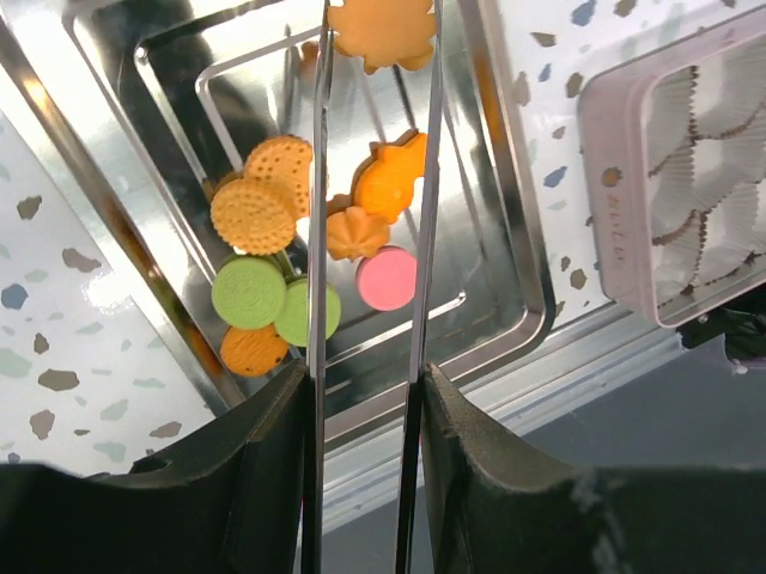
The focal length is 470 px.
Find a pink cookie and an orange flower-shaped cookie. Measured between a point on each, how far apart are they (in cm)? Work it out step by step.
Pink cookie: pixel (387, 274), depth ≈ 31.2 cm
Orange flower-shaped cookie: pixel (389, 32), depth ≈ 17.5 cm
Difference in the image plane ≈ 8.6 cm
Depth difference = 31.2 − 17.5 = 13.7 cm
Distance = √(difference in the image plane² + depth difference²) = √(8.6² + 13.7²) = 16.2 cm
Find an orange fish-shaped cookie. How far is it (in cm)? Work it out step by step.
Pixel: (384, 182)
Edges: (371, 214), (409, 133)
Span in the image = √((409 − 371)² + (214 − 133)²) = 89 px
Real span ≈ 5.7 cm
Depth = focal length × real span / span in the image = 470 × 5.7 / 89 = 30.1 cm
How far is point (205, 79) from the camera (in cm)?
24.6
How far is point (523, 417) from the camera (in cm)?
40.8
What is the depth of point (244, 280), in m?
0.279
